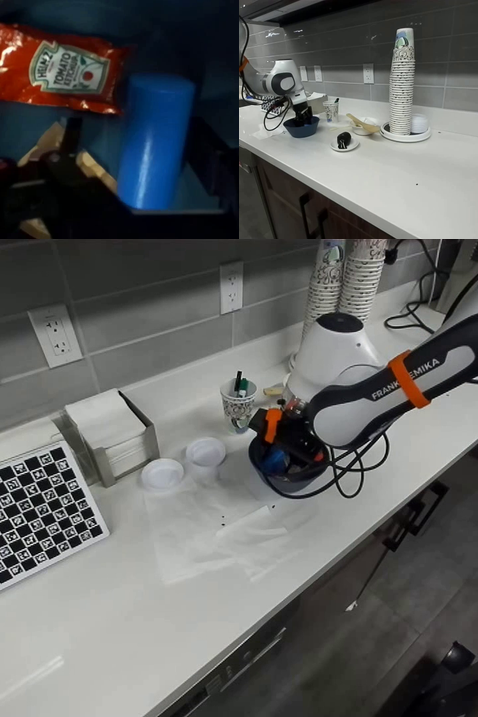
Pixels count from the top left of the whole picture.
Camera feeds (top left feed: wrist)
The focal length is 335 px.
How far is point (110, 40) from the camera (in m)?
0.15
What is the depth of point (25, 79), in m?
0.14
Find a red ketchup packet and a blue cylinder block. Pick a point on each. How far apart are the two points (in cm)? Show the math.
Red ketchup packet: at (54, 68), depth ≈ 14.3 cm
Blue cylinder block: at (152, 141), depth ≈ 14.9 cm
Difference in the image plane ≈ 5.4 cm
Depth difference = 14.9 - 14.3 = 0.6 cm
Straight-line distance = sqrt(difference in the image plane^2 + depth difference^2) = sqrt(5.4^2 + 0.6^2) = 5.4 cm
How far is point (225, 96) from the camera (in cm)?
15.6
